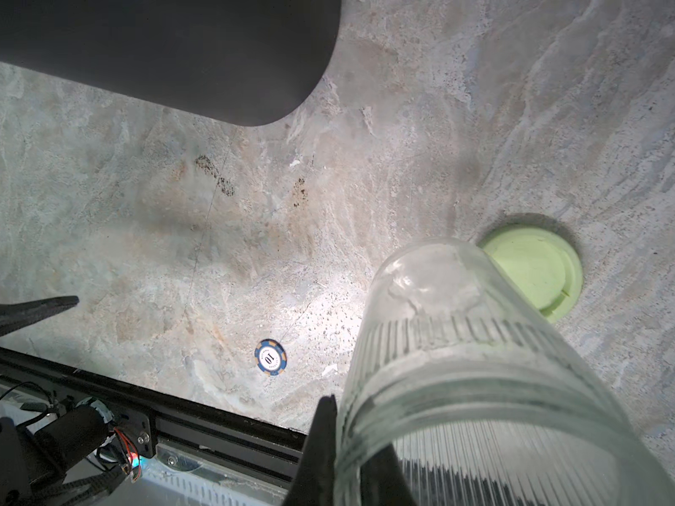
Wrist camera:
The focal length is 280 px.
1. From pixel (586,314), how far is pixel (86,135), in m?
Roughly 0.552 meters.
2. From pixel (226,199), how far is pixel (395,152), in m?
Roughly 0.183 meters.
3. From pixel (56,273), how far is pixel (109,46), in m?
Roughly 0.426 meters.
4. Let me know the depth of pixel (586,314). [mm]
Approximately 228 millimeters.
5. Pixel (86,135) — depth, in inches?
Roughly 13.8 inches from the viewpoint.
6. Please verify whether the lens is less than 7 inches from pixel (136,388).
no
